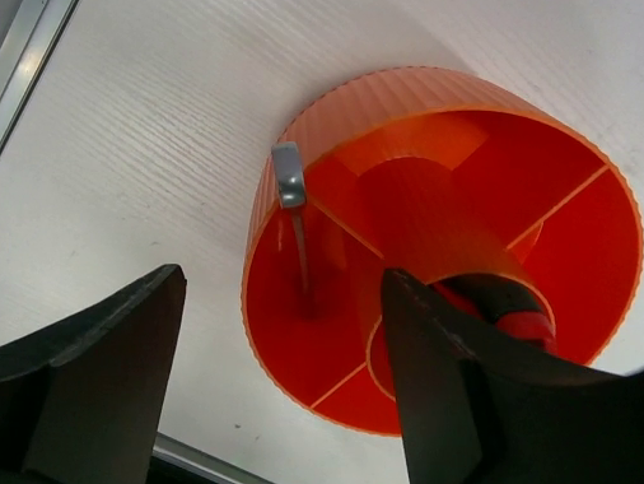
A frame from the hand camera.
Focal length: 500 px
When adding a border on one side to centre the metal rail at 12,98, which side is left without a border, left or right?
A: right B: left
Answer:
A
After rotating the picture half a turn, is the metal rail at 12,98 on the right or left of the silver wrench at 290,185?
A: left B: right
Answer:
B
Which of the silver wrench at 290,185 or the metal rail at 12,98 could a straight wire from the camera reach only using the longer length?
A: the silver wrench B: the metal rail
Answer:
B
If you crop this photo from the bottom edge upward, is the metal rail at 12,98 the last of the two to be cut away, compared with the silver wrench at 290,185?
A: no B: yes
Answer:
B
